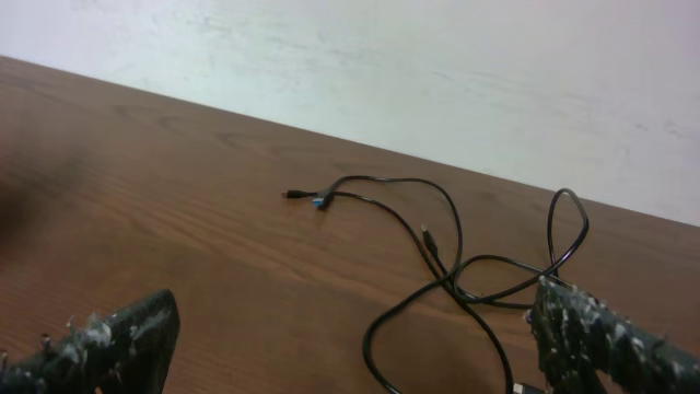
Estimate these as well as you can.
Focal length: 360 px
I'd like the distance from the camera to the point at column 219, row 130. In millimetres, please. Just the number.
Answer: 563
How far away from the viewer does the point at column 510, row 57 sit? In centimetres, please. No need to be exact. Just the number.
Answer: 47
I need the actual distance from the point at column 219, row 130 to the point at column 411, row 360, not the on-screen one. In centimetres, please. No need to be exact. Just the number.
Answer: 45
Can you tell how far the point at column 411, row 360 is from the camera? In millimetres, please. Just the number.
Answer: 276
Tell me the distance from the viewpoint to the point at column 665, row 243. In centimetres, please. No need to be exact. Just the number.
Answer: 48
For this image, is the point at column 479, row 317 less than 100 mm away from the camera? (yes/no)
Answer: No.
